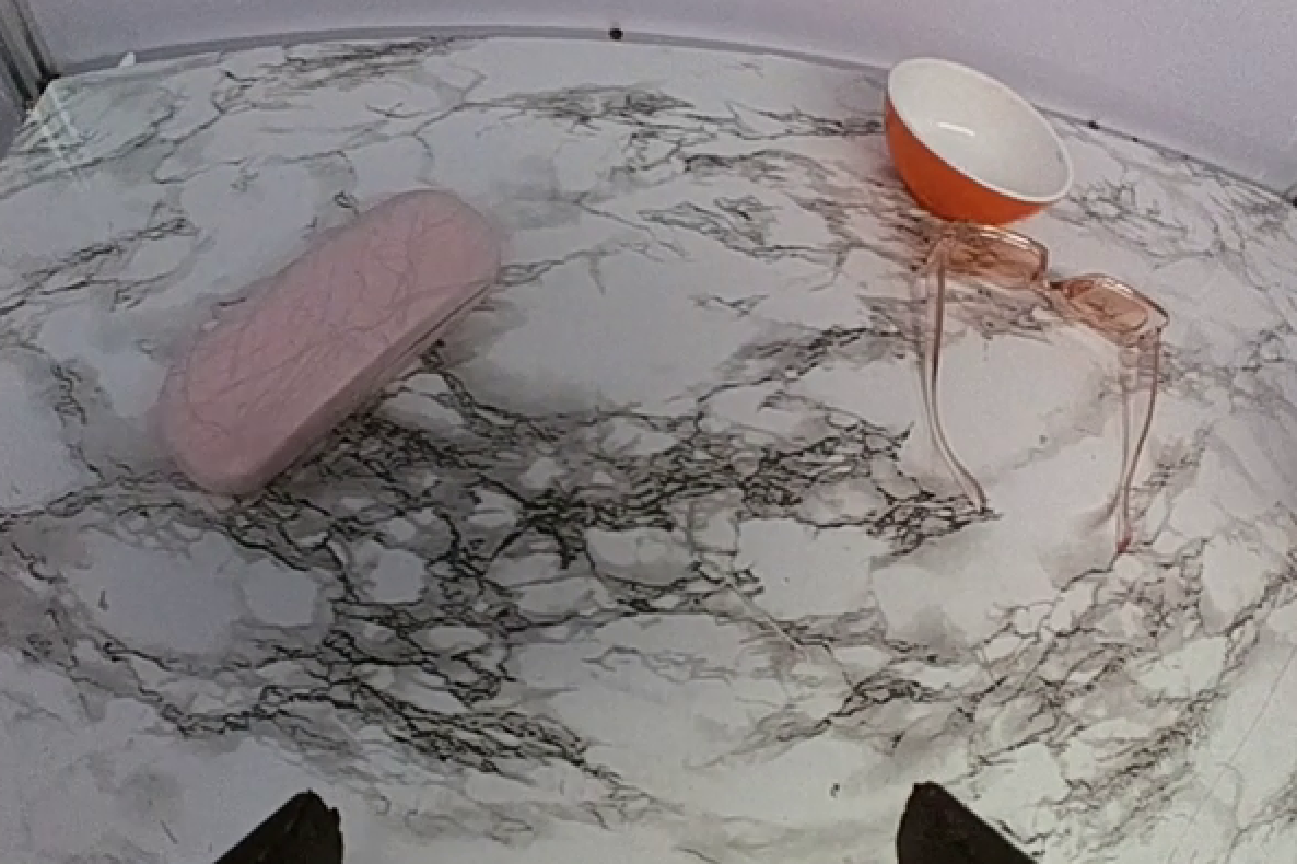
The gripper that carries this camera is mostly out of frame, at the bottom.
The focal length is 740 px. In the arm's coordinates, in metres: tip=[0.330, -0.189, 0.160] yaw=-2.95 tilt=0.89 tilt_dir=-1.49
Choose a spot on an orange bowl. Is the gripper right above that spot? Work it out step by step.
Orange bowl: at (978, 154)
Spot straight below the gripper: (559, 808)
Gap right in the image ~ 0.240 m
Gap up in the image ~ 0.331 m
Image right, in the arm's axes = (cos(yaw), sin(yaw)) = (cos(-2.95), sin(-2.95)) = (-0.982, -0.190)
Image up, in the arm's axes = (-sin(yaw), cos(yaw)) = (0.190, -0.982)
Move = gap right * image right + gap up * image up = 0.240 * (-0.982, -0.190) + 0.331 * (0.190, -0.982) = (-0.173, -0.371) m
New position = tip + move = (0.330, -0.189) + (-0.173, -0.371) = (0.157, -0.560) m
Length of the move = sqrt((-0.173)**2 + (-0.371)**2) = 0.409 m
Lined up (within 0.02 m)? 0.409 >= 0.02, so no
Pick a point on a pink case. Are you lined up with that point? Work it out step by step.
Pink case: at (318, 340)
Spot straight below the gripper: (559, 808)
Gap right in the image ~ -0.094 m
Gap up in the image ~ 0.158 m
Image right, in the arm's axes = (cos(yaw), sin(yaw)) = (cos(-2.95), sin(-2.95)) = (-0.982, -0.190)
Image up, in the arm's axes = (-sin(yaw), cos(yaw)) = (0.190, -0.982)
Move = gap right * image right + gap up * image up = -0.094 * (-0.982, -0.190) + 0.158 * (0.190, -0.982) = (0.122, -0.137) m
New position = tip + move = (0.330, -0.189) + (0.122, -0.137) = (0.452, -0.326) m
Length of the move = sqrt(0.122**2 + (-0.137)**2) = 0.183 m
Lined up (within 0.02 m)? 0.183 >= 0.02, so no
